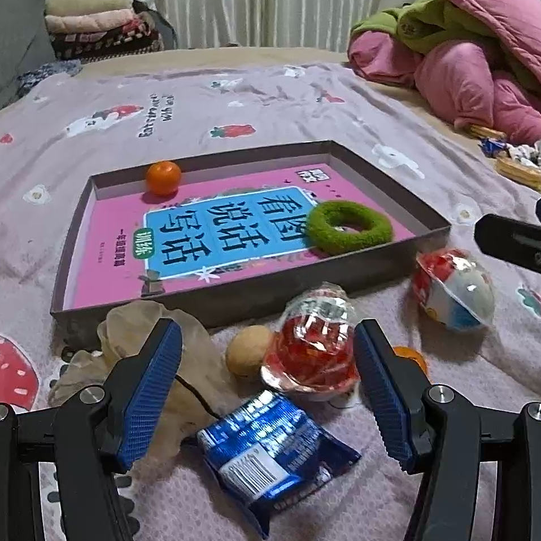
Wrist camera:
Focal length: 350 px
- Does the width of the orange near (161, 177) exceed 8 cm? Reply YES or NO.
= NO.
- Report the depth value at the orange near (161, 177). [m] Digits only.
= 0.355
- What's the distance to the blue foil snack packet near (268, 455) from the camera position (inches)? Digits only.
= 5.3
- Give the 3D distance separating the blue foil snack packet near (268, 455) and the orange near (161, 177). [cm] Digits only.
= 29.5
